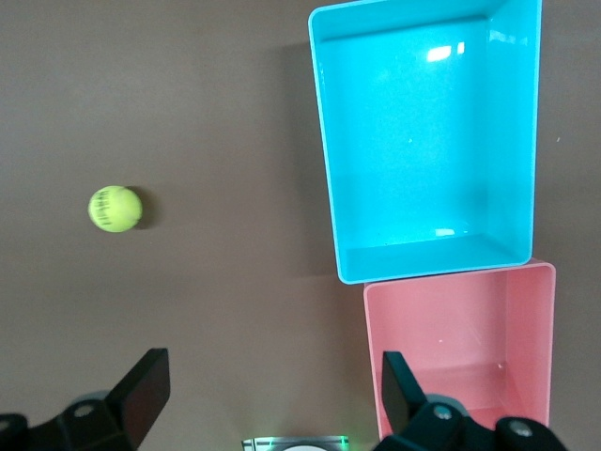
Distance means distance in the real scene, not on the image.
Euclidean point (x=429, y=61)–point (x=405, y=342):
428 mm
Euclidean distance point (x=155, y=210) to point (x=403, y=400):
518 mm
point (x=155, y=210) distance from lens:
558 mm
depth order point (x=405, y=342) vs point (x=177, y=34) - farther:
point (x=405, y=342)
